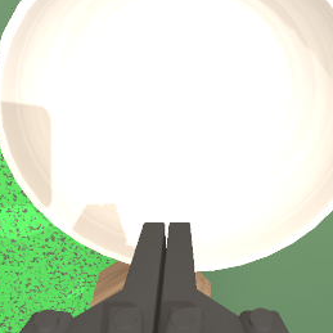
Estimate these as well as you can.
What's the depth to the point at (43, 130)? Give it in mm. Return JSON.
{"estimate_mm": 195}
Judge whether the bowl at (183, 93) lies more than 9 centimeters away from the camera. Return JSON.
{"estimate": true}
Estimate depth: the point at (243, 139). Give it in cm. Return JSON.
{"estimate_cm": 21.5}
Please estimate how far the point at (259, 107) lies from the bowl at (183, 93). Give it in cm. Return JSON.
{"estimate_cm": 3.3}
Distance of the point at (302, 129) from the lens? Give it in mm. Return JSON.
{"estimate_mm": 197}
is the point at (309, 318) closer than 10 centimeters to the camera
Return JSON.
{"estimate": false}
